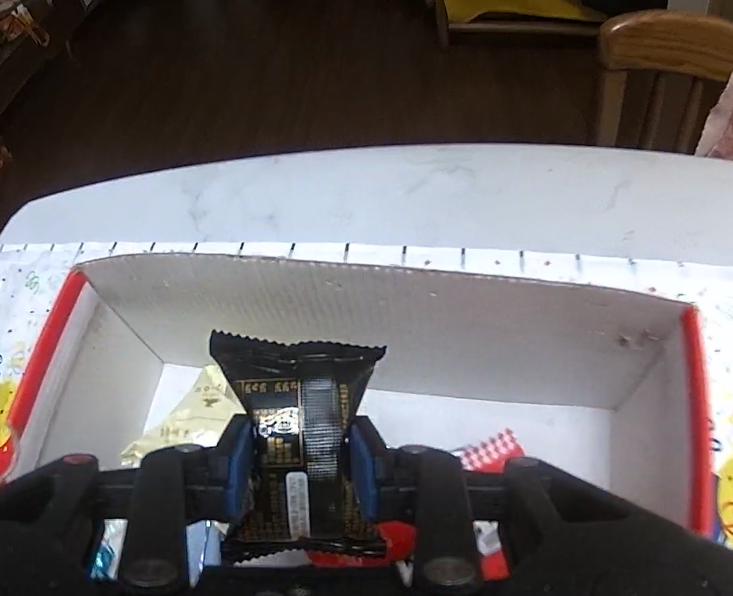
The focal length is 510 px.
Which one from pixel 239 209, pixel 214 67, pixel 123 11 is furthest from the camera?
pixel 123 11

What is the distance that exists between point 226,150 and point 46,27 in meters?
1.727

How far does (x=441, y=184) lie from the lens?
0.358 metres

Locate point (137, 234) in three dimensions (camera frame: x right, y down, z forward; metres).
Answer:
(-0.181, -0.052, 0.374)

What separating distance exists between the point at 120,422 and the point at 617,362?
0.859 ft

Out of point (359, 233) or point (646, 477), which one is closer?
point (646, 477)

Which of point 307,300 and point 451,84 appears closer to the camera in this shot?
point 307,300

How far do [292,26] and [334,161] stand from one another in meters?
1.961

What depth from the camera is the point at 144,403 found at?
0.282m

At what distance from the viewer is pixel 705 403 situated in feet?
0.477

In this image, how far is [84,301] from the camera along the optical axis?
22.4cm

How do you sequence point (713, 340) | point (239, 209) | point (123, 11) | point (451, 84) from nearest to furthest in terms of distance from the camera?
1. point (713, 340)
2. point (239, 209)
3. point (451, 84)
4. point (123, 11)

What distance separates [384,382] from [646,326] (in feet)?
0.452

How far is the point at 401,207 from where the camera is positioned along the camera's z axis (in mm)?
350

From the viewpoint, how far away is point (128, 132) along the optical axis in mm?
1735

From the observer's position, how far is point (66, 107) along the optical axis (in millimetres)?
1979

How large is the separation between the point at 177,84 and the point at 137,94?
19.7 cm

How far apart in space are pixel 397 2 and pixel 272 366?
2261 millimetres

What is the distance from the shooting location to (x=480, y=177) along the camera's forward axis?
1.168ft

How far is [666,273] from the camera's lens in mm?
291

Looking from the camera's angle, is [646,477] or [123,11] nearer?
[646,477]

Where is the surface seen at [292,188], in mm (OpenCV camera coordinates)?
(-55, -83, 375)

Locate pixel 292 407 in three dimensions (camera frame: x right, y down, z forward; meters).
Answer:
(-0.020, 0.030, 0.137)
